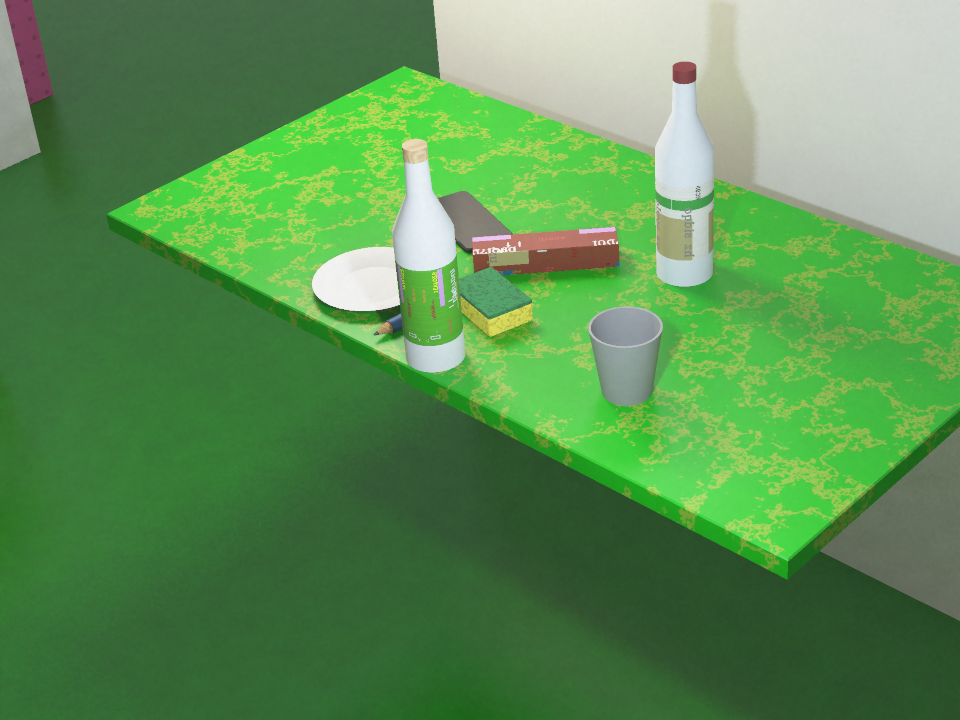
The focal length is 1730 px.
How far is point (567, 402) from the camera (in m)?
2.106
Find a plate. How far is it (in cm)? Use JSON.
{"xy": [359, 280], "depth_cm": 236.3}
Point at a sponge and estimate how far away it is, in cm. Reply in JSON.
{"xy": [494, 302], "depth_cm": 224.0}
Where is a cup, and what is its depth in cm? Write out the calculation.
Location: (626, 353)
Edge pixels: (613, 403), (628, 307)
Apparent size = √((628 − 613)² + (403 − 307)²) = 97 px
Real size ≈ 11.8 cm
Distance = focal length × real size / apparent size = 1730 × 11.8 / 97 = 210.5 cm
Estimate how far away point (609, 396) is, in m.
2.094
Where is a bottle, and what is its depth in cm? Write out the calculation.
Location: (427, 270)
Edge pixels: (395, 258), (455, 252)
Apparent size = √((455 − 395)² + (258 − 252)²) = 60 px
Real size ≈ 7.3 cm
Distance = focal length × real size / apparent size = 1730 × 7.3 / 60 = 210.5 cm
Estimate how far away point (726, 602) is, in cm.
280.6
